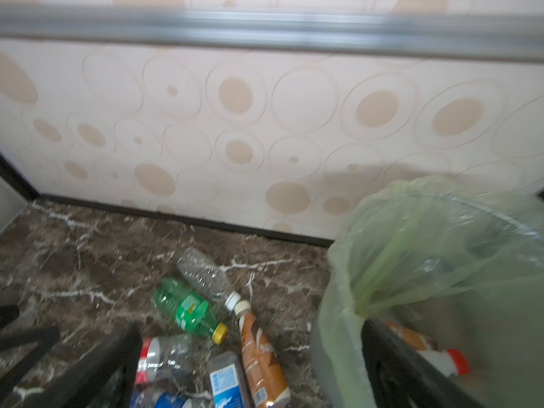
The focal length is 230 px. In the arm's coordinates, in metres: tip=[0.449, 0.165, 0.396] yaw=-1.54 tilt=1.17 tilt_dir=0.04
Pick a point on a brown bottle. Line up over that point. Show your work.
Brown bottle: at (268, 386)
Spot straight below the gripper: (252, 387)
Error right in the image ≈ 0.024 m
Error up in the image ≈ 0.001 m
Image right, in the arm's axes = (cos(yaw), sin(yaw)) = (cos(-1.54), sin(-1.54)) = (0.031, -1.000)
Image up, in the arm's axes = (-sin(yaw), cos(yaw)) = (1.000, 0.031)
Move = error right · image right + error up · image up = 0.024 · (0.031, -1.000) + 0.001 · (1.000, 0.031) = (0.002, -0.024) m
Target = tip + move = (0.449, 0.165) + (0.002, -0.024) = (0.451, 0.141) m
Length of the move = √(0.002² + (-0.024)²) = 0.024 m
Lined up already (within 0.02 m)? 0.024 ≥ 0.02, so no
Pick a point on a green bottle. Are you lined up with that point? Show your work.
Green bottle: at (175, 299)
Spot straight below the gripper: (252, 387)
Error right in the image ≈ -0.145 m
Error up in the image ≈ 0.127 m
Image right, in the arm's axes = (cos(yaw), sin(yaw)) = (cos(-1.54), sin(-1.54)) = (0.031, -1.000)
Image up, in the arm's axes = (-sin(yaw), cos(yaw)) = (1.000, 0.031)
Move = error right · image right + error up · image up = -0.145 · (0.031, -1.000) + 0.127 · (1.000, 0.031) = (0.123, 0.149) m
Target = tip + move = (0.449, 0.165) + (0.123, 0.149) = (0.572, 0.314) m
Length of the move = √(0.123² + 0.149²) = 0.193 m
Lined up (within 0.02 m)? 0.193 ≥ 0.02, so no
